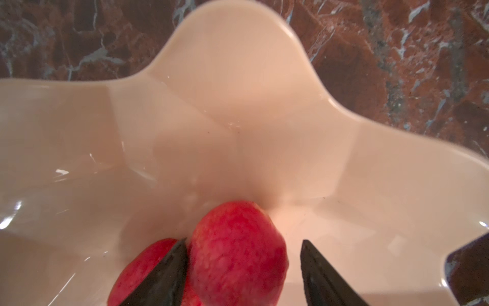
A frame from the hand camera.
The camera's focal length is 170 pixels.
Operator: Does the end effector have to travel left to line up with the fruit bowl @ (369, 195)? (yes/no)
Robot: no
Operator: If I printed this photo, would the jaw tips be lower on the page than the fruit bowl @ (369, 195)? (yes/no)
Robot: yes
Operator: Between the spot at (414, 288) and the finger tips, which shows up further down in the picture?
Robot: the spot at (414, 288)
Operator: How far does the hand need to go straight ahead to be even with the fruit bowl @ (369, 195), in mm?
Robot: 5
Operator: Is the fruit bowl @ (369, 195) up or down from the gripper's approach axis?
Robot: up
